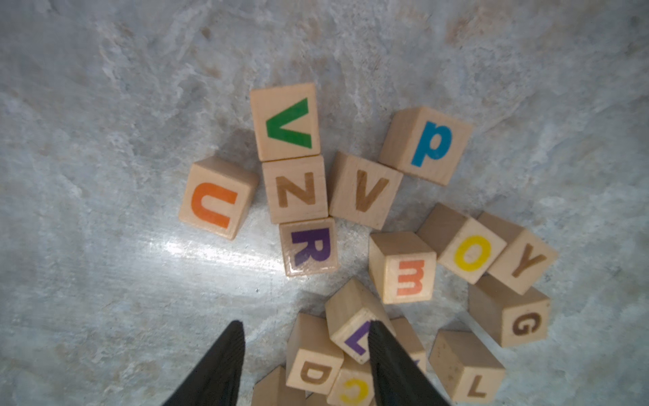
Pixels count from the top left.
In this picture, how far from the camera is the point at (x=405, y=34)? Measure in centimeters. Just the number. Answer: 12.3
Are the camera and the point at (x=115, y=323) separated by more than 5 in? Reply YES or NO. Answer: YES
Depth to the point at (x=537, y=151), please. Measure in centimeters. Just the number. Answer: 14.4
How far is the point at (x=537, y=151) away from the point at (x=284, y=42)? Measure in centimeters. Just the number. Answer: 16.7
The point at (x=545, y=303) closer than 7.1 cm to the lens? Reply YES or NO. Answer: NO
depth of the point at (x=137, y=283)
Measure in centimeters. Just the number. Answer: 15.5
